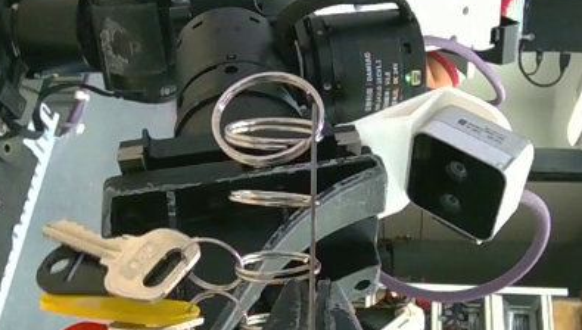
point <498, 22> range from camera ... 19.0 inches
shallower of point <295, 27> and point <251, 96> ... point <251, 96>
which nearer point <339, 190> or point <450, 192> ... point <339, 190>
point <295, 27> distance from point <450, 192> ... 4.8 inches
